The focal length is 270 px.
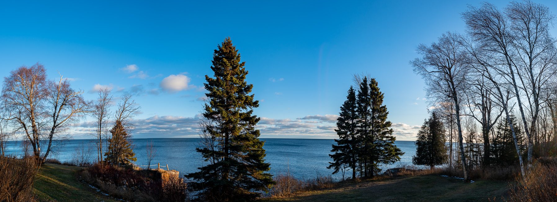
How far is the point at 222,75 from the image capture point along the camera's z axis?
17087 millimetres

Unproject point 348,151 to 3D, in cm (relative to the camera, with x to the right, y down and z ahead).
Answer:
(778, 561, 2947)

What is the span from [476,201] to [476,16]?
33.8 feet

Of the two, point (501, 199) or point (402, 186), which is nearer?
point (501, 199)

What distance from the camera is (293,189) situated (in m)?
22.1

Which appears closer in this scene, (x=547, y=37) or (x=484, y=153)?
(x=547, y=37)

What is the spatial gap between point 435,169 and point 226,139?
23800 millimetres

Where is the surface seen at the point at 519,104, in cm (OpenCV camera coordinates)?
(1257, 21, 1350)

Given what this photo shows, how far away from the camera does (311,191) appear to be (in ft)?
71.0

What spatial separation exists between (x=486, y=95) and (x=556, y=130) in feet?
34.5

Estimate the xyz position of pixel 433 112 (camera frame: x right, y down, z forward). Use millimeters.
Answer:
(18669, 1447, 31681)

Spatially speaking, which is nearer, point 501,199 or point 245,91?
point 501,199

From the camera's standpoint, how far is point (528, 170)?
451 inches

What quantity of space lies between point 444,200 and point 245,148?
11282mm

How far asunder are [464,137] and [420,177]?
22471 millimetres

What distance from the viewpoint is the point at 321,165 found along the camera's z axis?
161 ft

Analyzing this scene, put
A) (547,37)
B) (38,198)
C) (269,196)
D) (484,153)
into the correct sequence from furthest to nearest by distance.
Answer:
(484,153), (269,196), (547,37), (38,198)

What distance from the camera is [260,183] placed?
675 inches

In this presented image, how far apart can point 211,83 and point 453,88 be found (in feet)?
59.2

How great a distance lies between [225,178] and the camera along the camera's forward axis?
52.8 ft

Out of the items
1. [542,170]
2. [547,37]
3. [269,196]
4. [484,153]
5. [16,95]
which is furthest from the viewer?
[484,153]

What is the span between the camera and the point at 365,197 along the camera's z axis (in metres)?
16.9

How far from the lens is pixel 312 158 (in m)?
65.6
